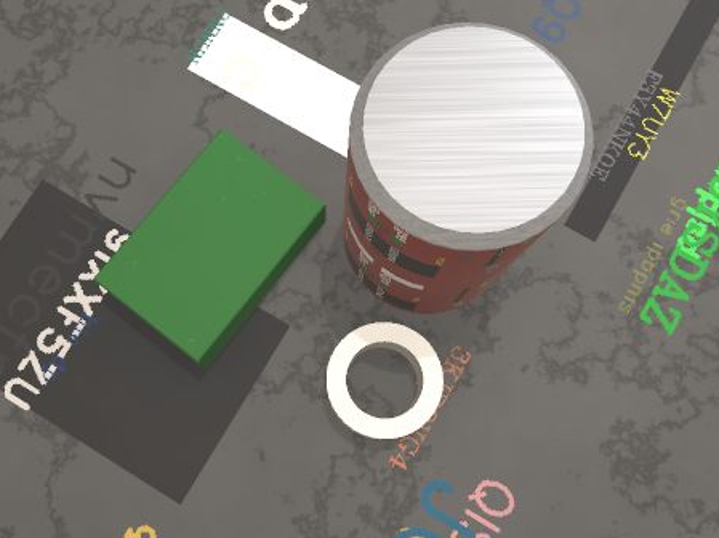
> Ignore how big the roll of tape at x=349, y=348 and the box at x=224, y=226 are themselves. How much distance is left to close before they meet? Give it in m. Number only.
0.041
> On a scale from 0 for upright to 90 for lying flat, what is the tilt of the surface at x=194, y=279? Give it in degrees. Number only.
90
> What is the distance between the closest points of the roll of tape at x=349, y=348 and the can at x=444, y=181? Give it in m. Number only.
0.009
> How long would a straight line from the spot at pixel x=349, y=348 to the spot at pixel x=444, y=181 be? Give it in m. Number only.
0.101
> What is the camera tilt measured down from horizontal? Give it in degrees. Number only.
75
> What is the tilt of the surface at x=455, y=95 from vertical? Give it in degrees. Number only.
90
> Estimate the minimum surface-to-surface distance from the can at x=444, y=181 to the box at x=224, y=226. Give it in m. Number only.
0.008
